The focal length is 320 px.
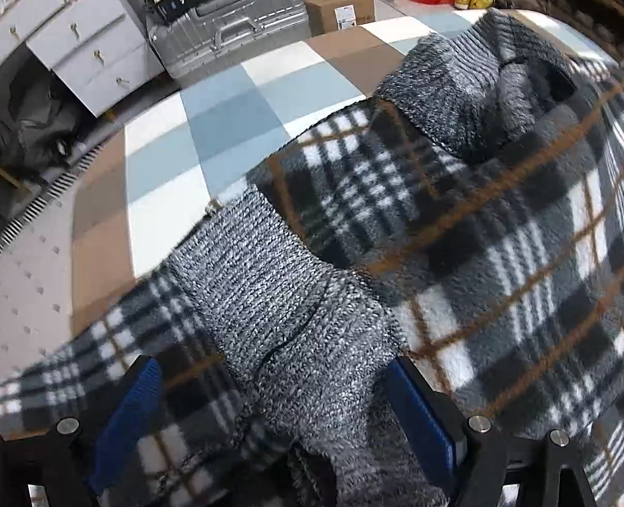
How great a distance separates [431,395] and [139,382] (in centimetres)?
8.8

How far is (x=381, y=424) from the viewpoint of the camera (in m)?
0.104

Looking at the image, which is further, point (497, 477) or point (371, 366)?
point (371, 366)

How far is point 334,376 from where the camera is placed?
0.109m

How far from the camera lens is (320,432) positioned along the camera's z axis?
0.103 m

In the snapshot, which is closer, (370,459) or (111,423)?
(111,423)

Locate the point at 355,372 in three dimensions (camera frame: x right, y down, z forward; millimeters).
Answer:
(17, 43, 110)

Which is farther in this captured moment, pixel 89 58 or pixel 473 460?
pixel 89 58

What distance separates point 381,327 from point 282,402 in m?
0.047

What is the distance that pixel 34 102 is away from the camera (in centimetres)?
79.6

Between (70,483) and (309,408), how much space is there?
8.6 centimetres

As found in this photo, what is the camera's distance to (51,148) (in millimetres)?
938

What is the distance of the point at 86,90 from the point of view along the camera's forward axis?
0.821 meters

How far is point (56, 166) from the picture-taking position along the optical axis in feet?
3.319

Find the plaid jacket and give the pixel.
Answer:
[504,245]

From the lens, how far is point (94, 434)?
53 mm

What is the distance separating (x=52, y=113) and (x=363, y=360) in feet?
4.598

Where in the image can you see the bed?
(221, 95)

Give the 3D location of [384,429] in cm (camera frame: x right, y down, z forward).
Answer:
(2.9, 6.5, 10.3)
